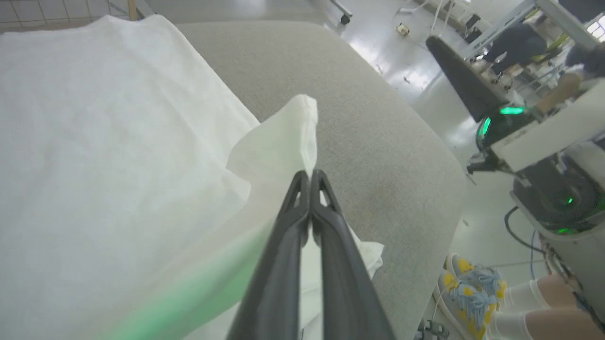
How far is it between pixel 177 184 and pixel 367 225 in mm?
194

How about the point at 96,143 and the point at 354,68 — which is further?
the point at 354,68

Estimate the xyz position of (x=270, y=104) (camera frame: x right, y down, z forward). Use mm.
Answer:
(-36, -71, 289)

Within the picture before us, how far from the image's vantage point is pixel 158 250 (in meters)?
0.159

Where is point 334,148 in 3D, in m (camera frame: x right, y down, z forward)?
(0.044, -0.016, 0.296)

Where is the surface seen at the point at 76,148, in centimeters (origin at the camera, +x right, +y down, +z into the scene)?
(-16.8, -1.0, 17.0)

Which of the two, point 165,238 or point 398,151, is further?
point 398,151

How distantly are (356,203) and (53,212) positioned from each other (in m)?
0.255

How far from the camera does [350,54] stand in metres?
0.509

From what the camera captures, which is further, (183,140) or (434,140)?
(434,140)

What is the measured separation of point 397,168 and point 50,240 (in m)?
0.357

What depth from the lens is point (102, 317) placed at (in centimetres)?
12.8

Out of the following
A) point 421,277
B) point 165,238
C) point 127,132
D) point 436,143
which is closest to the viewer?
point 165,238

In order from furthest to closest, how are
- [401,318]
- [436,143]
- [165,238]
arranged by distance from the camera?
[436,143]
[401,318]
[165,238]

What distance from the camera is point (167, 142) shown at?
204 mm

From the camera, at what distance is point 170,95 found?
0.234 metres

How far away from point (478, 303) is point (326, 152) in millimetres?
850

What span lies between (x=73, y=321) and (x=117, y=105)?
0.545 ft

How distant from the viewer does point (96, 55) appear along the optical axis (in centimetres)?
22.4

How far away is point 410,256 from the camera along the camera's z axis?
266 mm

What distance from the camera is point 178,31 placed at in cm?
30.2

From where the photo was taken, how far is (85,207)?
0.501 feet

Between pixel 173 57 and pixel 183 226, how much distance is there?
0.201 meters
